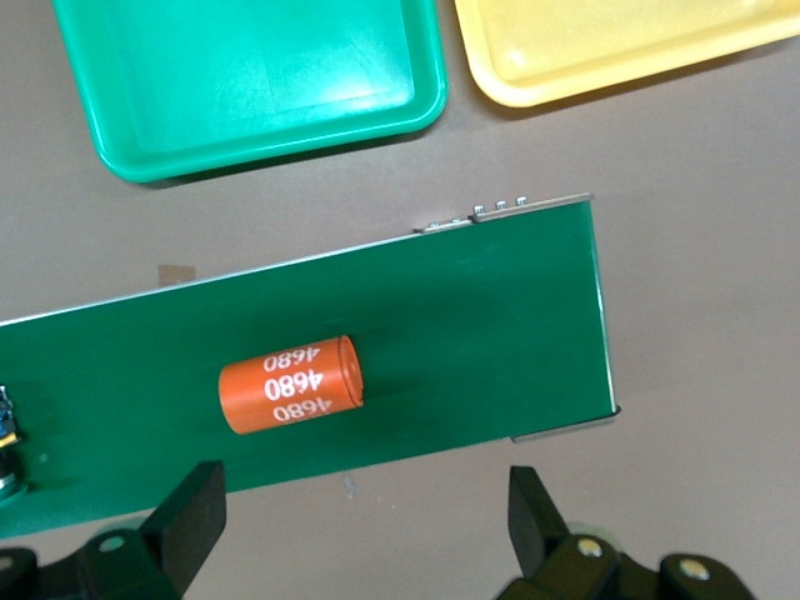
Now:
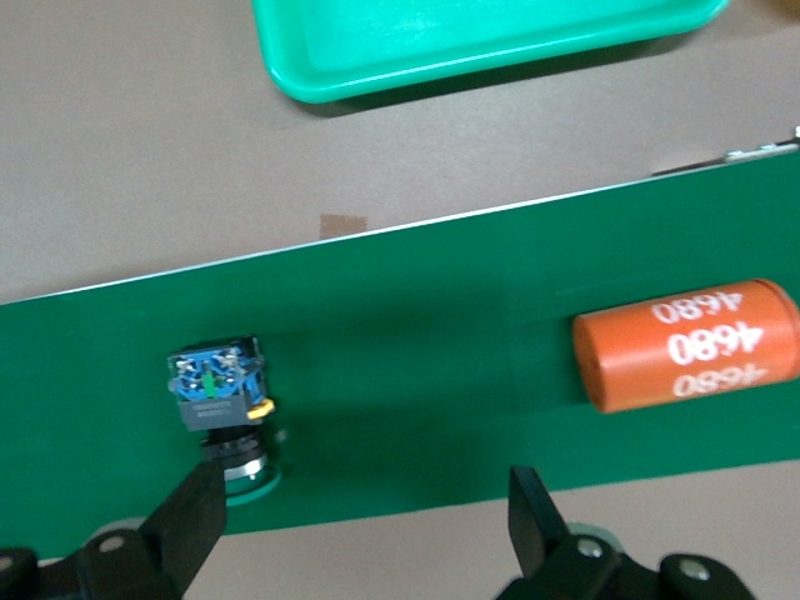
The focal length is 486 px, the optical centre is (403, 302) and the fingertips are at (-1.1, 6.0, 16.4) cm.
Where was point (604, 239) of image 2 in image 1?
[340, 289]
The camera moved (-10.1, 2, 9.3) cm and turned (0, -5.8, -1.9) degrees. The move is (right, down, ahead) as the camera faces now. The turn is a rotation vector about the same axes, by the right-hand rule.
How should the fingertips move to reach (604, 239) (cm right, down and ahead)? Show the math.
Same point in image 1: (340, 289)
Lens distortion: small
Corrected for the turn = (340, 289) rotated by (0, 5.8, 1.9) degrees = (390, 288)
Shift in x = 390 − 604 = -214 px
Pixels from centre = 390 − 403 = -13 px
Depth = (focal length × move right − pixels from centre × move ahead) / shift = (486 × (-10.1) − (-13) × 9.3) / (-214) = (-4908.6 − (-120.9)) / (-214) = -4787.7 / (-214) = 22.4 cm
Right of the camera = (x − centre x) × depth / focal length = (604 − 403) × 22.4 / 486 = 9.3 cm
Down from the camera = (y − centre y) × depth / focal length = (239 − 302) × 22.4 / 486 = -2.9 cm
From the fingertips = (right, down, depth) − fingertips = (9.3, -2.9, 22.4) − (-1.1, 6.0, 16.4) = (10.4, -8.9, 6.0) cm
Between the fingers? no
